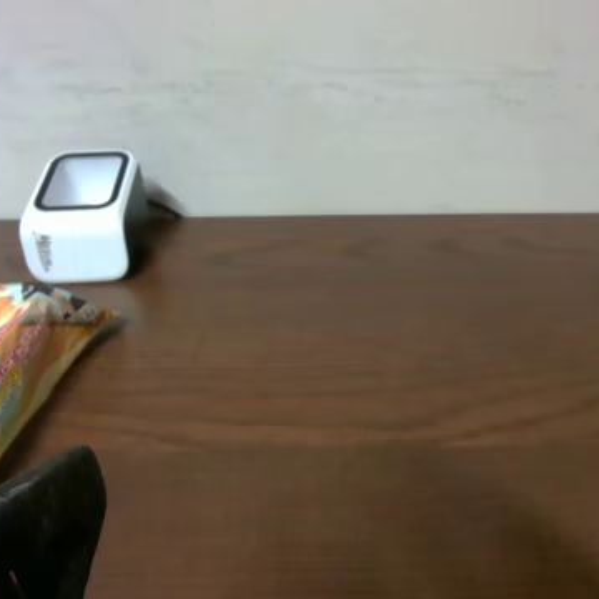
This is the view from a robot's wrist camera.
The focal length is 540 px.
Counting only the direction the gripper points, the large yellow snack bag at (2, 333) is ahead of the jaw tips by 0.213 m.
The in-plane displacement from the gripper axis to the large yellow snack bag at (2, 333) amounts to 0.224 m left and 0.084 m down.
